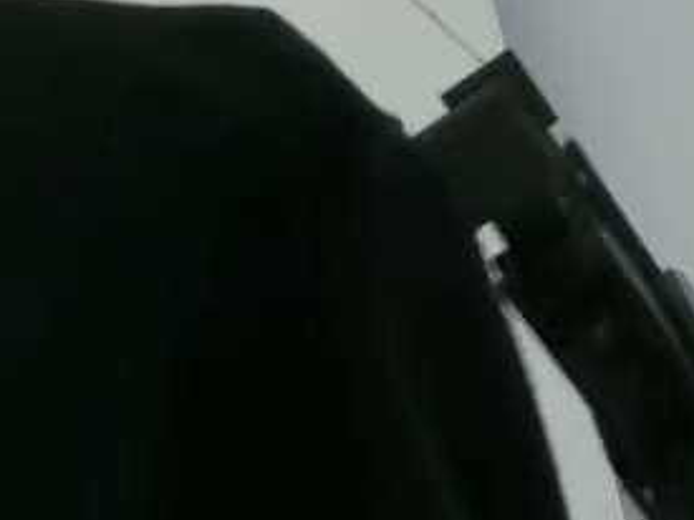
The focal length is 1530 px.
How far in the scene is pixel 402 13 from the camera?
0.587m

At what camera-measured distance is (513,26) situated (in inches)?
28.99

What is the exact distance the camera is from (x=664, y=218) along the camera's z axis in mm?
699

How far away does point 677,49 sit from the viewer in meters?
0.704

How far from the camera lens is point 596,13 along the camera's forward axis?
0.721 m

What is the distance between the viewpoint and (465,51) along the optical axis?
66.0cm

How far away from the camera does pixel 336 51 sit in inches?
19.92
